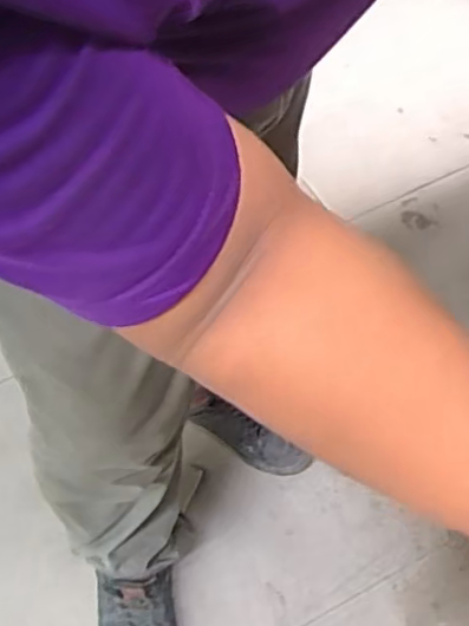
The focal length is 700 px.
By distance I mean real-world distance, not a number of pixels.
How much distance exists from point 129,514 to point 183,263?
54.3 centimetres

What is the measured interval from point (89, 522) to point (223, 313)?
1.696ft

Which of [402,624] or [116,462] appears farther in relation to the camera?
[402,624]

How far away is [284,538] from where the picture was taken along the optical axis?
0.99m

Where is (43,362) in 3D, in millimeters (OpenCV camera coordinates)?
(-151, 40, 558)

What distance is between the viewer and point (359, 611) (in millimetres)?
926

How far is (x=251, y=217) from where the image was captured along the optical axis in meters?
0.31

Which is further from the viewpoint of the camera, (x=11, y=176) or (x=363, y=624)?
(x=363, y=624)

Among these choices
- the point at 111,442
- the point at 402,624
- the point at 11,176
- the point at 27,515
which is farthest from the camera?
the point at 27,515

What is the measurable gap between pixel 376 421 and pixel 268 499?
798mm

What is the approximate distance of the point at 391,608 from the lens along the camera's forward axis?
924mm

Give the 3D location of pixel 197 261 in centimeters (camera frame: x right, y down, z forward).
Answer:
(-1.4, -2.0, 27.6)

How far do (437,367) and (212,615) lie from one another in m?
0.79

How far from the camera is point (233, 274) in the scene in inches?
11.60

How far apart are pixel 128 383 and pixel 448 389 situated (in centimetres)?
35.5

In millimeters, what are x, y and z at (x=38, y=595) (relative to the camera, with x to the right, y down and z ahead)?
(-282, 409, 998)

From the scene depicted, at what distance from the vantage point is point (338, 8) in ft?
1.39

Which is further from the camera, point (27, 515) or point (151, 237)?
point (27, 515)

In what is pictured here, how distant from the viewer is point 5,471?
1.09 m

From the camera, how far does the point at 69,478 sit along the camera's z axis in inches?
26.22

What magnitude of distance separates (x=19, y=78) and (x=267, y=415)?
166mm

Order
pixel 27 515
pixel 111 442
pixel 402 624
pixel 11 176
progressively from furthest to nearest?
pixel 27 515, pixel 402 624, pixel 111 442, pixel 11 176

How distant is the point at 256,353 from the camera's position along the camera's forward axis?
0.29 meters
